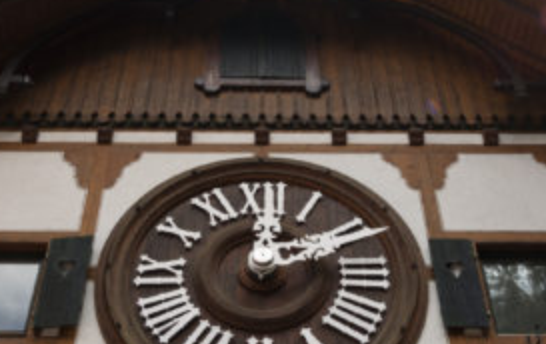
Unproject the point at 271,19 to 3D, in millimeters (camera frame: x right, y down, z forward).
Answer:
(-20, -1673, 9154)

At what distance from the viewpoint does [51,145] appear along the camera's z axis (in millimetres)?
7491

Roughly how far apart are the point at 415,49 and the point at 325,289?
343 cm

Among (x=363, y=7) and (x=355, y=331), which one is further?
(x=363, y=7)

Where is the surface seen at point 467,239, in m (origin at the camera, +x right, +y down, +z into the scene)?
(1.61, 0.56, 6.76)

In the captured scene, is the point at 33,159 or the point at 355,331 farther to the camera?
the point at 33,159

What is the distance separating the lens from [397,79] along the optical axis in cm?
832

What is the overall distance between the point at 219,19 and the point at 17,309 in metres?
4.14

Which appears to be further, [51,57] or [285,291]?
[51,57]

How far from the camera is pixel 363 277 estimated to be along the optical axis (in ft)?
21.2

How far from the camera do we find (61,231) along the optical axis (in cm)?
676

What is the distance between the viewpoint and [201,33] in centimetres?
893

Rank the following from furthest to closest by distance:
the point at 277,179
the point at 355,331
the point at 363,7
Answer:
1. the point at 363,7
2. the point at 277,179
3. the point at 355,331

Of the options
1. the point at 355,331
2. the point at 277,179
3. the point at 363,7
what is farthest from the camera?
the point at 363,7

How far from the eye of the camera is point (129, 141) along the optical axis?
7555 mm

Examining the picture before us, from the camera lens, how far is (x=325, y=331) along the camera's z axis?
6126mm

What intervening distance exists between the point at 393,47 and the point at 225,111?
208 cm

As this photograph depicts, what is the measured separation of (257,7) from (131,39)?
1476 millimetres

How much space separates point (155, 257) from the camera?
21.7 ft

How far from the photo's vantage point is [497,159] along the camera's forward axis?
7466mm

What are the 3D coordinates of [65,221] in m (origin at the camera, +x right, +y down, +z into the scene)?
(-1.74, 0.41, 6.84)

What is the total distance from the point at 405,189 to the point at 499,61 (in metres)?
2.01

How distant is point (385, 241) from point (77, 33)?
4126 mm
